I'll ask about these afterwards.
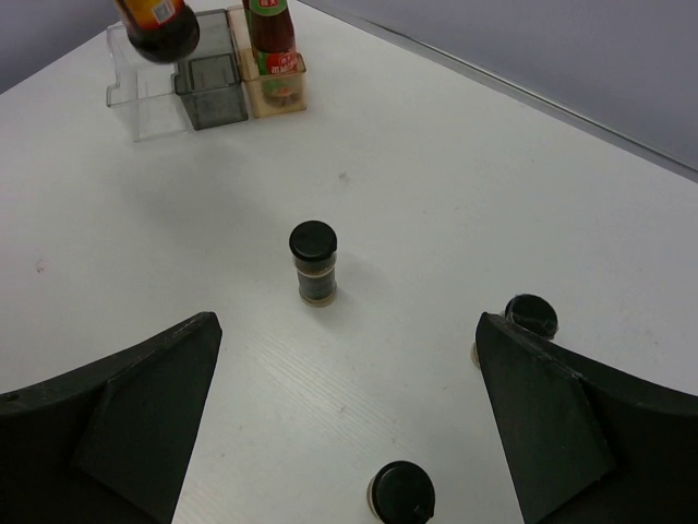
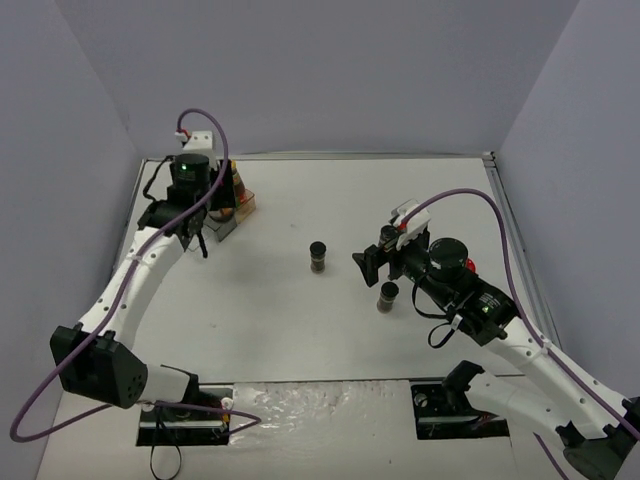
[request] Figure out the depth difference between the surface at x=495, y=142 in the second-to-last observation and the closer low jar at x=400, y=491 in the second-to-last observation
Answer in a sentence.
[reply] Taking the low jar at x=400, y=491 in the second-to-last observation as the reference, the surface at x=495, y=142 in the second-to-last observation is farther away by 28.8 centimeters.
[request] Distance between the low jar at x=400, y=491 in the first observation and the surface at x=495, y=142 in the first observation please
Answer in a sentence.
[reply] Measured in 3D, the distance from the low jar at x=400, y=491 in the first observation to the surface at x=495, y=142 in the first observation is 44.6 centimeters.
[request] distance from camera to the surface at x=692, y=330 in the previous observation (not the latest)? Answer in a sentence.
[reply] The range from the camera to the surface at x=692, y=330 in the previous observation (not the latest) is 43.6 centimeters.
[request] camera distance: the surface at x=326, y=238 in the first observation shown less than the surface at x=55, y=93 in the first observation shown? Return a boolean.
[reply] true
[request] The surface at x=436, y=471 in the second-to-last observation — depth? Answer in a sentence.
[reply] The estimated depth of the surface at x=436, y=471 in the second-to-last observation from the camera is 37.1 centimeters.
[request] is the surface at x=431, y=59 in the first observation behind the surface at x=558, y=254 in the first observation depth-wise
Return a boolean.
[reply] true
